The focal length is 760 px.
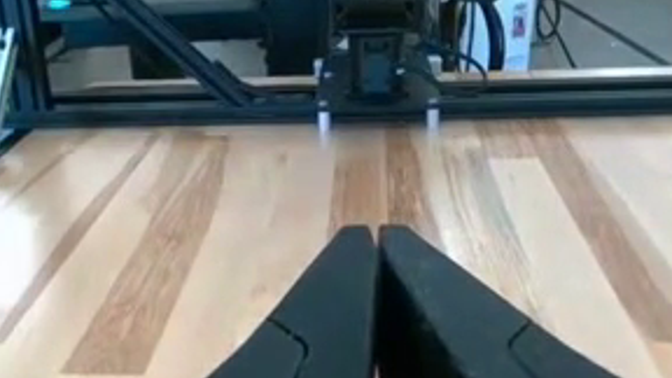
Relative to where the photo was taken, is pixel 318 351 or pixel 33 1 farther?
pixel 33 1

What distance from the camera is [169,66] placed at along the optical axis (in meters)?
0.99

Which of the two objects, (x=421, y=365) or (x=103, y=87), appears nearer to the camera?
(x=421, y=365)

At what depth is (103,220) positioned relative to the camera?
57.4 centimetres

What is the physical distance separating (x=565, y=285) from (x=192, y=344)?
22.6cm

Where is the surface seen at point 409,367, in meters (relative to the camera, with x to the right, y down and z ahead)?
(0.008, 0.019, 0.084)

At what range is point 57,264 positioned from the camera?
510 millimetres

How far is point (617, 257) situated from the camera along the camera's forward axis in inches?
19.64

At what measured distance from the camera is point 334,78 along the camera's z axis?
0.79 metres

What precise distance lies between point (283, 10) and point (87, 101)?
1.267 ft

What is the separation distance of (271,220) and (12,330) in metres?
0.20

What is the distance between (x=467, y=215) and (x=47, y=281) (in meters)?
0.30

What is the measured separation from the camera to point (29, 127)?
2.546 ft

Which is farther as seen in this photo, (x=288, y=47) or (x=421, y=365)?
(x=288, y=47)

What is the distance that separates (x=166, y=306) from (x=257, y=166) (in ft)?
0.74

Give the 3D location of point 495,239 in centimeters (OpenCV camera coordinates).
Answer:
(10.9, 3.4, 52.7)

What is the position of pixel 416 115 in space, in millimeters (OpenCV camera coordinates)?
(81, -76, 771)

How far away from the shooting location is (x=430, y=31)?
0.77 m

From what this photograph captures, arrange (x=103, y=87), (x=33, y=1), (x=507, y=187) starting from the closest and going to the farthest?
(x=507, y=187)
(x=33, y=1)
(x=103, y=87)

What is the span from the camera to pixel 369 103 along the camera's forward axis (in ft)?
2.50

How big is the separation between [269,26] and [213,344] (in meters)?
0.77

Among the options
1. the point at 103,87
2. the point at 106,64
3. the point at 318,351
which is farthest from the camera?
the point at 106,64

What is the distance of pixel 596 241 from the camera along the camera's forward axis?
52.0 cm
